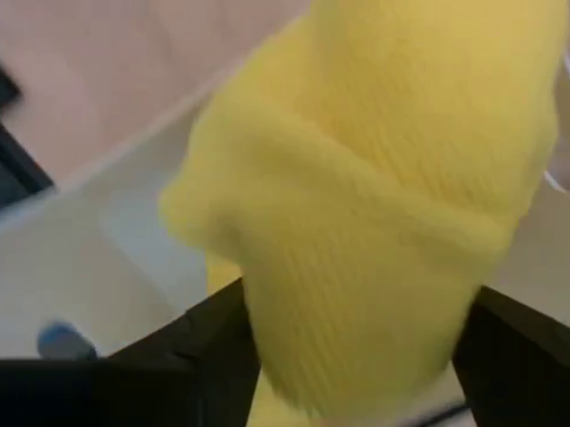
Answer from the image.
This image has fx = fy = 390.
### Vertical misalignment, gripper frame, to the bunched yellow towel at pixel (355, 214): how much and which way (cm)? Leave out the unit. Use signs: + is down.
-3.0

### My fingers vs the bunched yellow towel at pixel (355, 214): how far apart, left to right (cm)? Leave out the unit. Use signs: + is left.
0.4

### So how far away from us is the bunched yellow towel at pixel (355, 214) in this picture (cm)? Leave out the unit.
7.3

